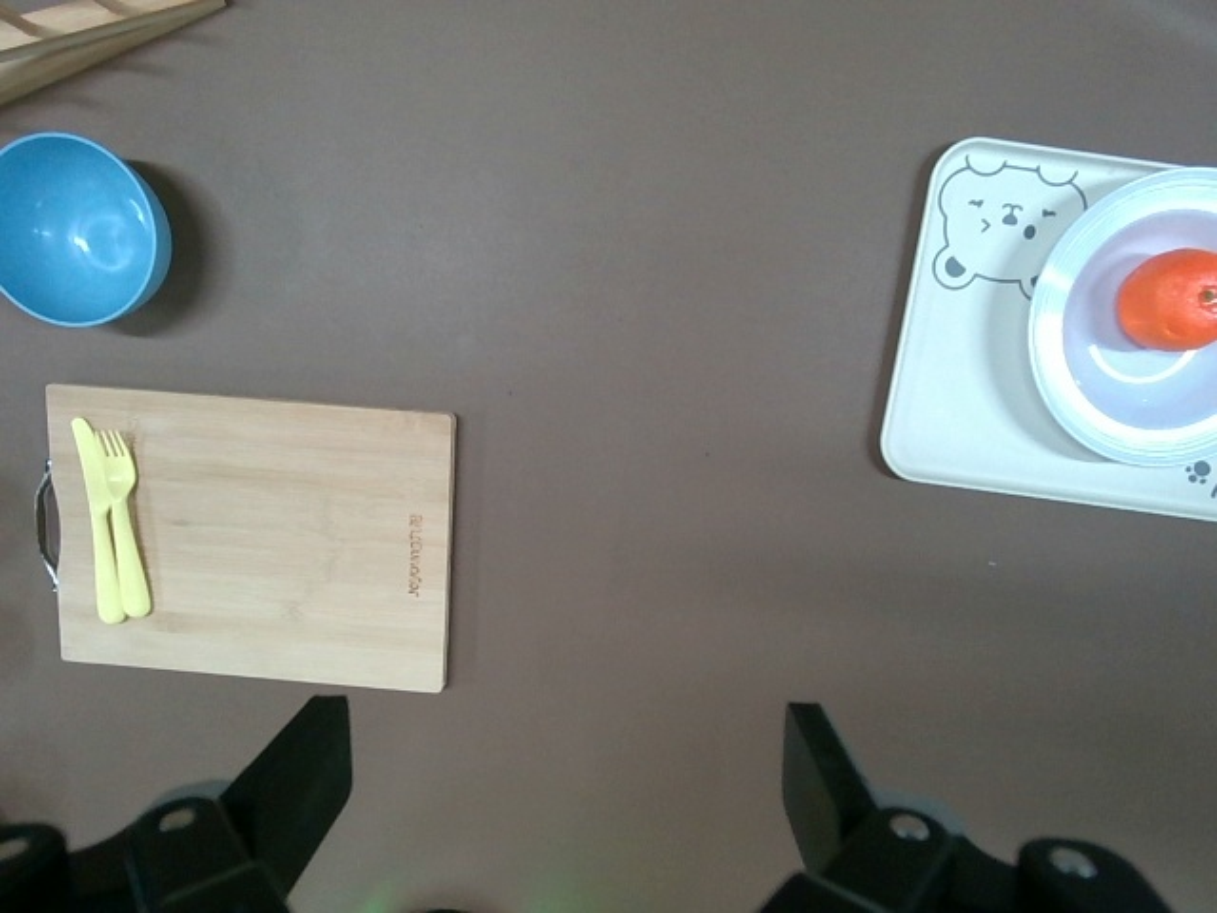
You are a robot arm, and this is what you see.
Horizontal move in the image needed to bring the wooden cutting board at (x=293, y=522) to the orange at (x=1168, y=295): right.
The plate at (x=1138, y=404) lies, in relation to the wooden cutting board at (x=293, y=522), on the right side of it in the image.
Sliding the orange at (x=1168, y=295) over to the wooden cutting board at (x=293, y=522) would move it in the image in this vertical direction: down.
